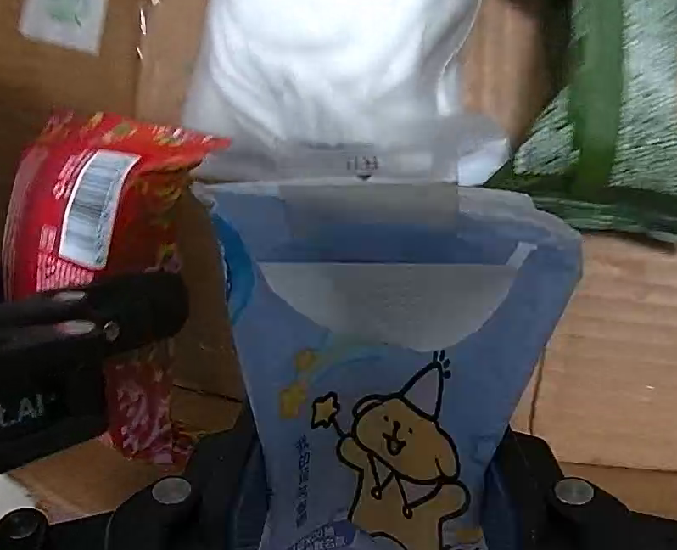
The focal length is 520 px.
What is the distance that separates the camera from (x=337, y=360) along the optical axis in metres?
0.08

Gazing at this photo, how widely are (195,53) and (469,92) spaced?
0.412 ft

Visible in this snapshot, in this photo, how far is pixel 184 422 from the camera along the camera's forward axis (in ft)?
0.70

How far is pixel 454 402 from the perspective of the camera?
84mm

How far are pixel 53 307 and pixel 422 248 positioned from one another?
89 mm

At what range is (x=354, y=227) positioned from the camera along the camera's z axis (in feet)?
0.24

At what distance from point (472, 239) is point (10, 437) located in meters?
0.10

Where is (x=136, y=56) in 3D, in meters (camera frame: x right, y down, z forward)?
(-0.102, -0.107, 0.230)

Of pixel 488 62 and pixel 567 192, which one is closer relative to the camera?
pixel 567 192

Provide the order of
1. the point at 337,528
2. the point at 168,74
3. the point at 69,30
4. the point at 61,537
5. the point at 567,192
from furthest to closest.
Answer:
the point at 168,74 → the point at 69,30 → the point at 567,192 → the point at 337,528 → the point at 61,537

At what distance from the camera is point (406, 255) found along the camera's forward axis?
0.07m

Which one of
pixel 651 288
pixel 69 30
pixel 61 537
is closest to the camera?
pixel 61 537

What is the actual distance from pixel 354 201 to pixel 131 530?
0.06m

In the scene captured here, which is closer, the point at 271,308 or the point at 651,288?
the point at 271,308

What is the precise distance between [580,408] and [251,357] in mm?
155

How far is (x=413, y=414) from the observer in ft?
0.28

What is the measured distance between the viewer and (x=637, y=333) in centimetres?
17.4

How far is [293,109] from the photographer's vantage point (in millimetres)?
152

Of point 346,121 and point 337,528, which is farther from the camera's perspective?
point 346,121

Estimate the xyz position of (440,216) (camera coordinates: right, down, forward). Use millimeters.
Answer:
(14, -8, 71)

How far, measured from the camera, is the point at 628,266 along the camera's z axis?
0.563ft

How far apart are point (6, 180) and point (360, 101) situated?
0.15m

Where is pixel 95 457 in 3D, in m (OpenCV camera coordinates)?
(-0.099, 0.074, 0.187)
